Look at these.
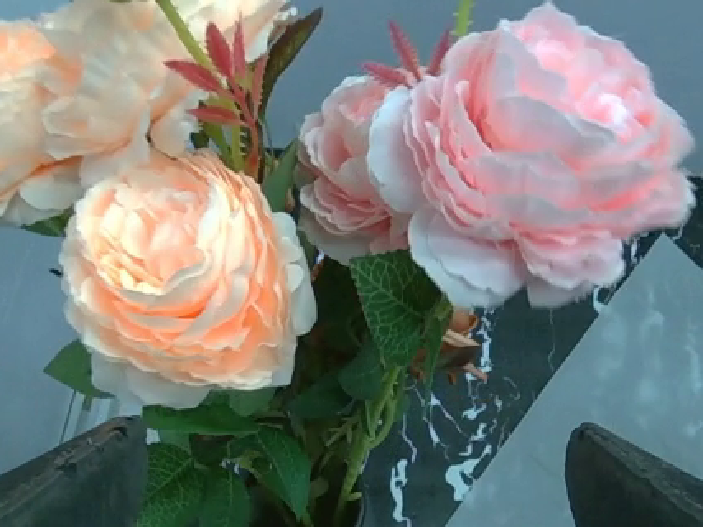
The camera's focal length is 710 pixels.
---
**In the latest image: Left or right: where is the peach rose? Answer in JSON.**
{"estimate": "left"}

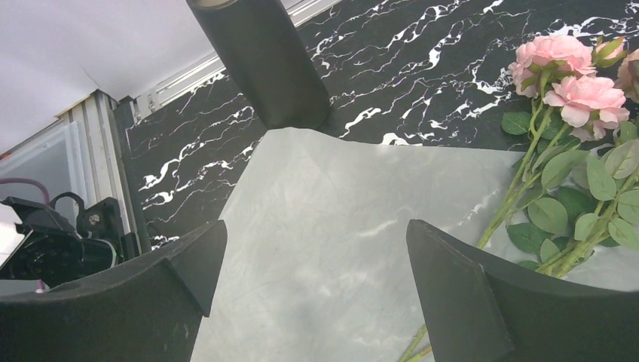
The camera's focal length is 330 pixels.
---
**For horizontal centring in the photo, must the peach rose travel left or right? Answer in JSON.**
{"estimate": "left"}

